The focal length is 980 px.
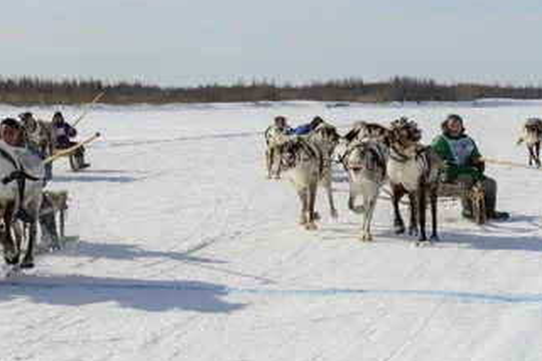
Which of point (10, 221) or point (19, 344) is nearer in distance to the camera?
point (19, 344)

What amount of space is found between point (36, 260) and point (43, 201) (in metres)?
0.74

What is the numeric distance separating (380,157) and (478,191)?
226cm

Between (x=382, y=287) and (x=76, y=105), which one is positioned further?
(x=76, y=105)

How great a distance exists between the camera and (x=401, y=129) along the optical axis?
1267 cm

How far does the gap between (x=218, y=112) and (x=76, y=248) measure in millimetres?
61853

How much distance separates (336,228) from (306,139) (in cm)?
131

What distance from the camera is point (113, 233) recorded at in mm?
13201

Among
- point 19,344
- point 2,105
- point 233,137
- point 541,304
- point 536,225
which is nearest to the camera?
point 19,344

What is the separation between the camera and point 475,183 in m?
14.6

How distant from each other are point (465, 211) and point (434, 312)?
21.9ft

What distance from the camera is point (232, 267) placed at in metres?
10.7

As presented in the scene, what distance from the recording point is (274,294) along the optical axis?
9167 mm

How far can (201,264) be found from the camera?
1095 centimetres

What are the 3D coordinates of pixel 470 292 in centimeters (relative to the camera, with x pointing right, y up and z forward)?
(185, -105, 930)

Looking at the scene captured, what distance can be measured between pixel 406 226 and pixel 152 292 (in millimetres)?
5737

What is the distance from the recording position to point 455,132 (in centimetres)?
1476

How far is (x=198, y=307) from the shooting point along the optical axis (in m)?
8.50

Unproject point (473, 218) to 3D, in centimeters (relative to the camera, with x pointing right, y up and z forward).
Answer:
(298, -57, 1481)

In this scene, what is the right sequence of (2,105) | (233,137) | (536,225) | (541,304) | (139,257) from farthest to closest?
(2,105) > (233,137) > (536,225) > (139,257) > (541,304)

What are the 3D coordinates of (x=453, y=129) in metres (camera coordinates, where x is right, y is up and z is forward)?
(2.66, 0.75, 14.67)

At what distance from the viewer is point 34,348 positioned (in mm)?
6963

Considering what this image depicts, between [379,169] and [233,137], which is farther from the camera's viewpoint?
[233,137]
